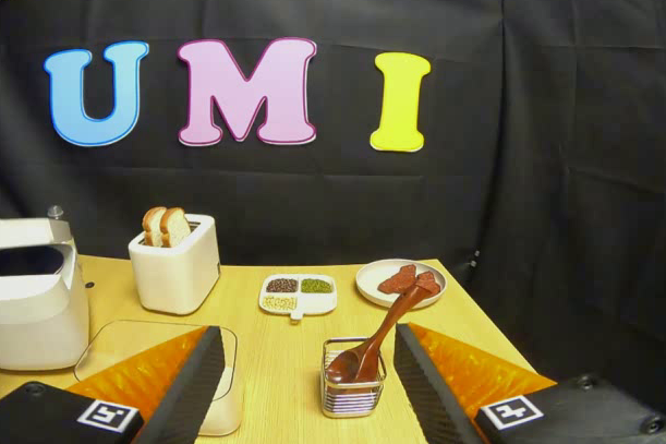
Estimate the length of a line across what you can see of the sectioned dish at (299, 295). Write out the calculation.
True size ≈ 15.8 cm
Edge pixels: (258, 297), (337, 297)
Size in pixels = 337 - 258 = 79 px
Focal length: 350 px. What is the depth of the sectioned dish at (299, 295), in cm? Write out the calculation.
Distance = focal length · true size / size in pixels = 350 · 15.8 / 79 = 70.0 cm
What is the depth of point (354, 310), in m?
0.64
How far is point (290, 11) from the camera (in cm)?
82.7
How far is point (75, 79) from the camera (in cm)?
72.9
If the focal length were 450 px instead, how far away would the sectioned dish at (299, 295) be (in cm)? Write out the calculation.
Distance = focal length · true size / size in pixels = 450 · 15.8 / 79 = 90.0 cm
